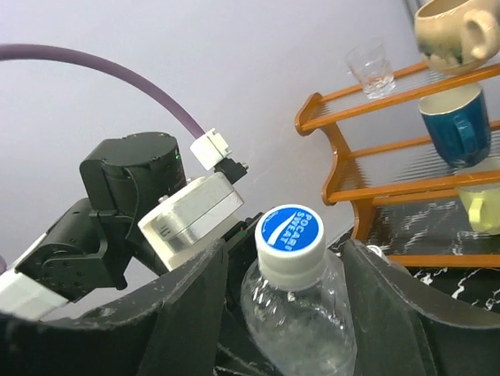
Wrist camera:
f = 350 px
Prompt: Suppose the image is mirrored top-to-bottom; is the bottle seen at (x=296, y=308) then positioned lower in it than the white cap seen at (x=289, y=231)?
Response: no

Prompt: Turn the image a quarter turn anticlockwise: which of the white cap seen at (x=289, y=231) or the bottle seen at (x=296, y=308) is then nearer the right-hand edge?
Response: the bottle

